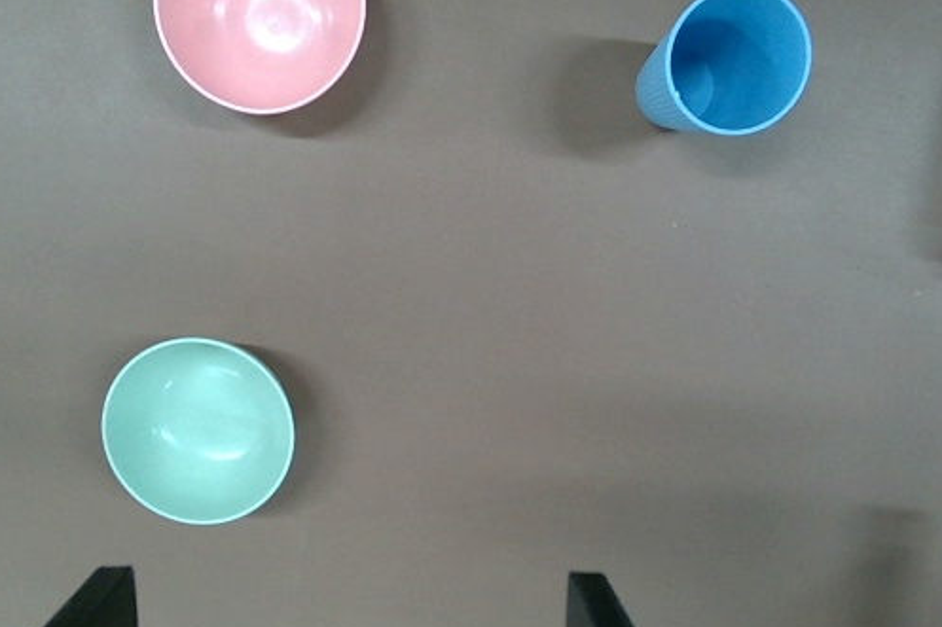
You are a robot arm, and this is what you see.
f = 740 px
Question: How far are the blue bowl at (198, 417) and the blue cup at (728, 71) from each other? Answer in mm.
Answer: I get 451 mm.

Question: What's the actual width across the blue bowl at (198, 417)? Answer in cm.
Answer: About 13 cm, judging by the image.

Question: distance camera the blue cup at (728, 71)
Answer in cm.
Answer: The camera is 49 cm from the blue cup at (728, 71).

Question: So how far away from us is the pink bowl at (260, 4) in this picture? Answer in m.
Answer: It's roughly 0.50 m from the lens.

